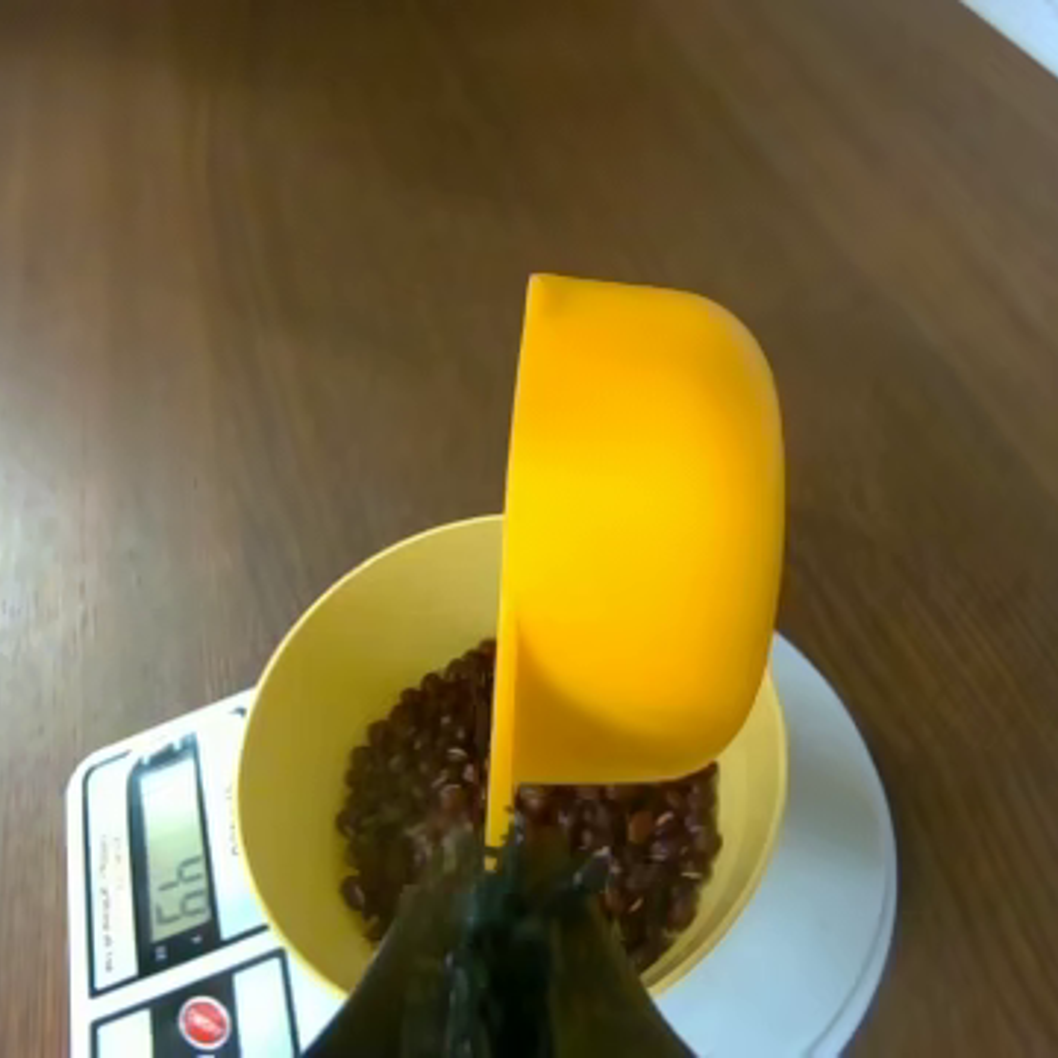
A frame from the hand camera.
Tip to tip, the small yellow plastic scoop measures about 5.5 cm.
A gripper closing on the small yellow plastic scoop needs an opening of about 2.8 cm.
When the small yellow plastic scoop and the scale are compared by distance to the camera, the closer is the small yellow plastic scoop.
